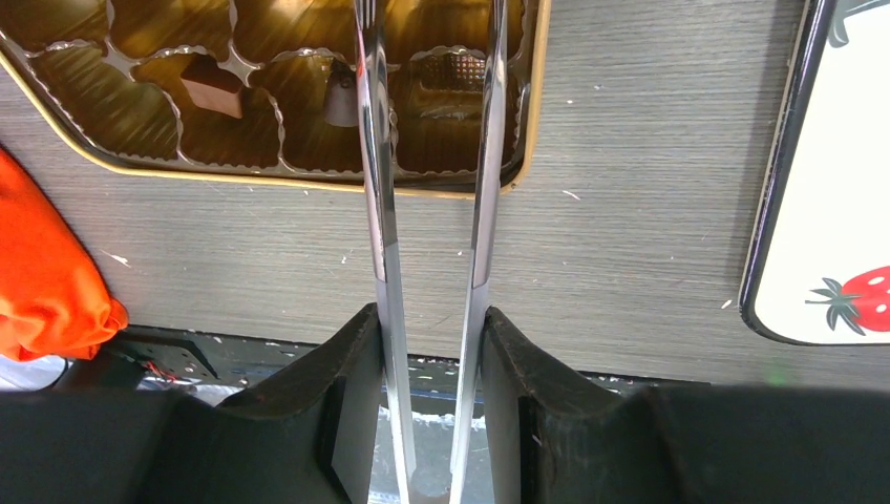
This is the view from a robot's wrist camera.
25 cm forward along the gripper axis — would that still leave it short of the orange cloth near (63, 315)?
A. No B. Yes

A

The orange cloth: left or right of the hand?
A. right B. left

B

